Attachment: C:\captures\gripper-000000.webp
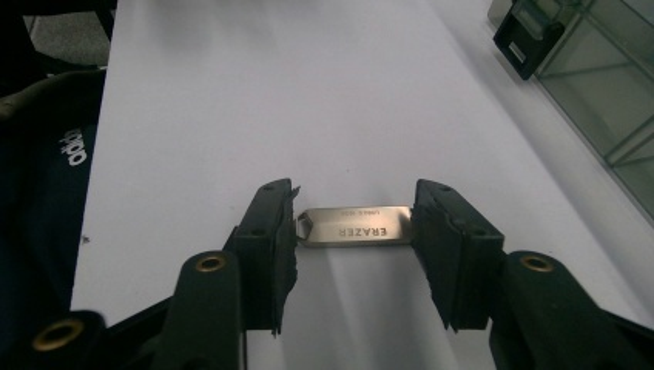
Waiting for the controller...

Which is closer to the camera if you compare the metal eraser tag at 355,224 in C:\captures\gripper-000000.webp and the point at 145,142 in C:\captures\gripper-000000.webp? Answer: metal eraser tag at 355,224 in C:\captures\gripper-000000.webp
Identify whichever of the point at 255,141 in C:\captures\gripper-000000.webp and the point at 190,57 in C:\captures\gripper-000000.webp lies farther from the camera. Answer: point at 190,57 in C:\captures\gripper-000000.webp
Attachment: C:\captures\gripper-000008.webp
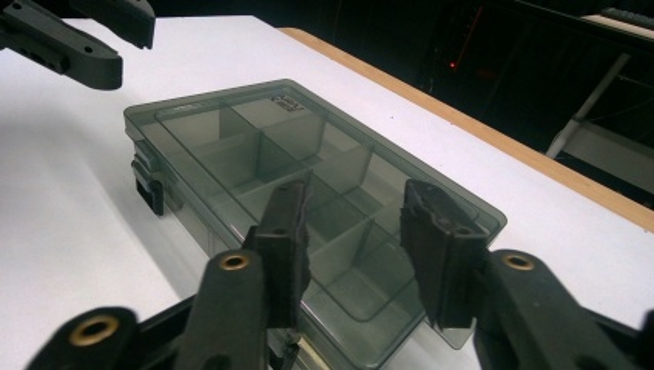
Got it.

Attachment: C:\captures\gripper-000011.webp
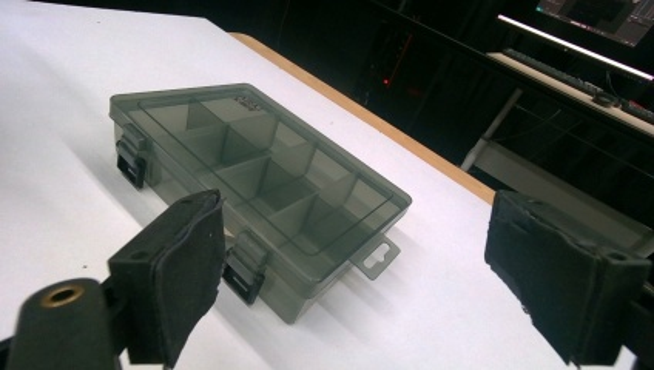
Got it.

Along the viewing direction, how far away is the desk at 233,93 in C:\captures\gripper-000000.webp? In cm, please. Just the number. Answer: 14.5
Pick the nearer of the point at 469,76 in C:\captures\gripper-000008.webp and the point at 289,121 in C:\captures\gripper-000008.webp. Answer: point at 289,121 in C:\captures\gripper-000008.webp
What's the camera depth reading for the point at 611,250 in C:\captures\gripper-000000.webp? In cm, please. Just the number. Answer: 10.8
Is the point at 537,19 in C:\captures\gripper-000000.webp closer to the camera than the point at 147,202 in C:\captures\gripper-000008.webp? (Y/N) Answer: Y
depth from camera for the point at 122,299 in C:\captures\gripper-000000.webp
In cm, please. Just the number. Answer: 9.9
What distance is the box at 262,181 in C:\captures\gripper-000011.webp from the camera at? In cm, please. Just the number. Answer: 26.3
